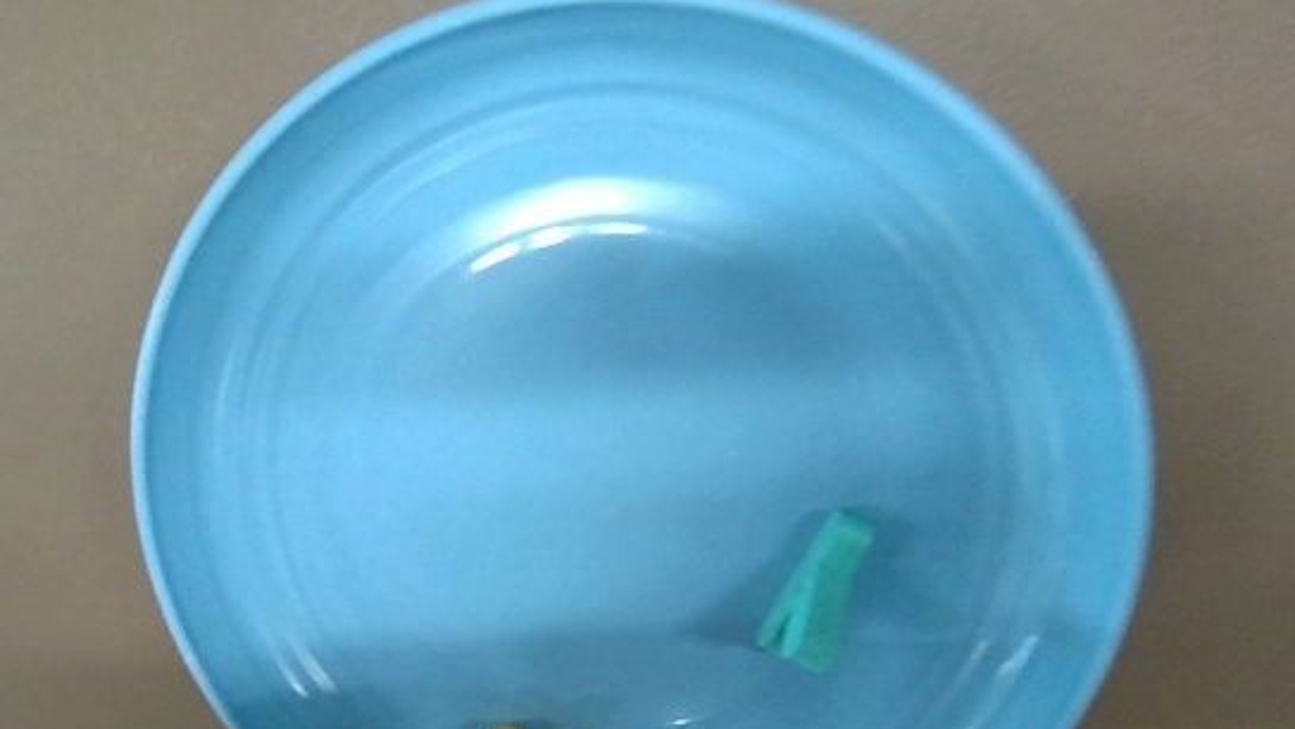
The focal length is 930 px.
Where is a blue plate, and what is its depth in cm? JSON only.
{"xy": [486, 279], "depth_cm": 18.5}
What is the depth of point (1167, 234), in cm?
16.9
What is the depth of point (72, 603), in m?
0.237
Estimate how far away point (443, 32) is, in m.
0.153
